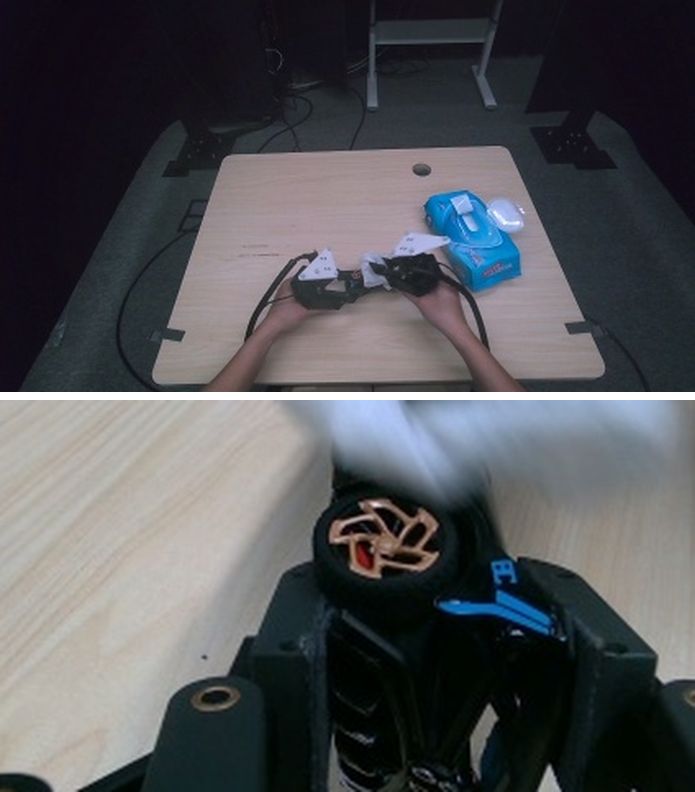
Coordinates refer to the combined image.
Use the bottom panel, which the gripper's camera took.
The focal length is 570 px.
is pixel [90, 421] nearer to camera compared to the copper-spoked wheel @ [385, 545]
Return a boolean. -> False
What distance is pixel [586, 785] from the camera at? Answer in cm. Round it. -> Looks like 8 centimetres.
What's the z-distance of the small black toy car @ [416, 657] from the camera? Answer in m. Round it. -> It's 0.08 metres away.
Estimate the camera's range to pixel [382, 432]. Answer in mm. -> Pixel [382, 432] sits about 82 millimetres away.
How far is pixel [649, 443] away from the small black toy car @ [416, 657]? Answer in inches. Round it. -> My estimate is 2 inches.
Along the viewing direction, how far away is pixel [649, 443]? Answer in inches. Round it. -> Close to 3 inches.
